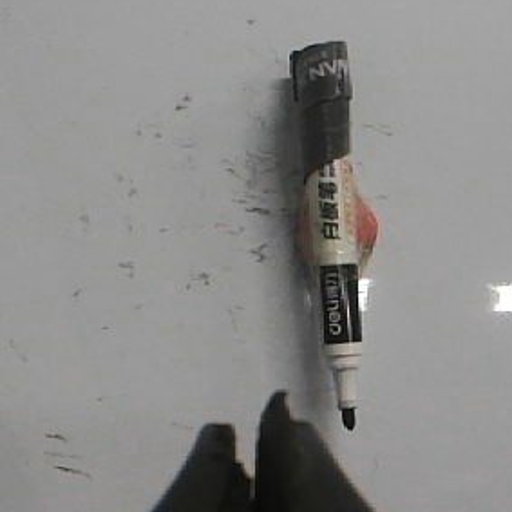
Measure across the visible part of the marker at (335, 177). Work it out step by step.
Physical size ≈ 13.6 cm
Endpoints: (328, 42), (348, 427)
Size in pixels = √((348 − 328)² + (427 − 42)²) = 386 px
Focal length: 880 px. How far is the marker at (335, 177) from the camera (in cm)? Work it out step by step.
Depth = focal length × physical size / size in pixels = 880 × 13.6 / 386 = 31.0 cm
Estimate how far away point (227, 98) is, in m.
0.34
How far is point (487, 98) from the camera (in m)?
0.34
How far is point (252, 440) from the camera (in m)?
0.33
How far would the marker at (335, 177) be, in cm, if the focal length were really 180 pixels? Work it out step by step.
Depth = focal length × physical size / size in pixels = 180 × 13.6 / 386 = 6.3 cm
